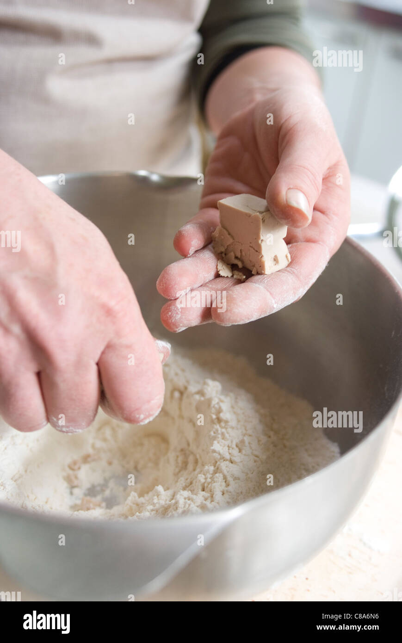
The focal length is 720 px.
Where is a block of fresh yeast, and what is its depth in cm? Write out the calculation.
Position in the image: (250, 235)
Endpoints: (222, 199), (276, 269)
Size in the image = √((276 − 222)² + (269 − 199)²) = 88 px
True size ≈ 3.8 cm
Distance from the camera = focal length × true size ÷ size in the image = 720 × 3.8 ÷ 88 = 31.1 cm
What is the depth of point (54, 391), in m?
0.250
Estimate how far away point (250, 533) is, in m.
0.224
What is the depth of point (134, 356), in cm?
25.2
